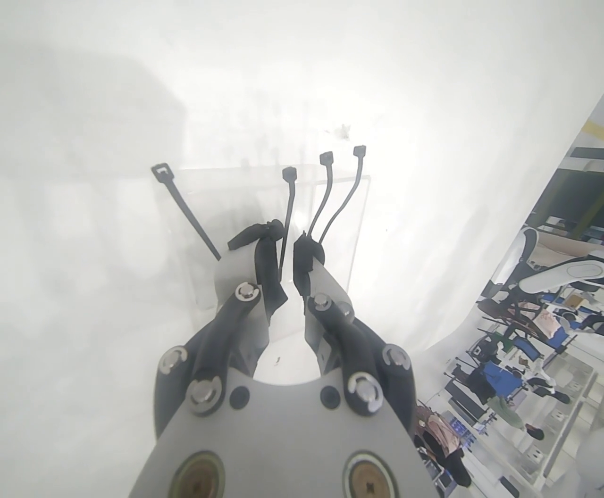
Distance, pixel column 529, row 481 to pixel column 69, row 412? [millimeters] 6441 mm.
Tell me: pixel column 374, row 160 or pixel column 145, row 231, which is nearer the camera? Pixel column 145, row 231.
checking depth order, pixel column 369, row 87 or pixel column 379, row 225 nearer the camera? Pixel column 369, row 87.
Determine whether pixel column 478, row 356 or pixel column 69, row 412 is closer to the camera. Pixel column 69, row 412.
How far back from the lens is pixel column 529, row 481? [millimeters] 3445 mm.
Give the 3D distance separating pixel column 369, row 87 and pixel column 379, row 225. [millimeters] 109 mm.
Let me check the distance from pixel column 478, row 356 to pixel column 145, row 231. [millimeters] 5878 mm.
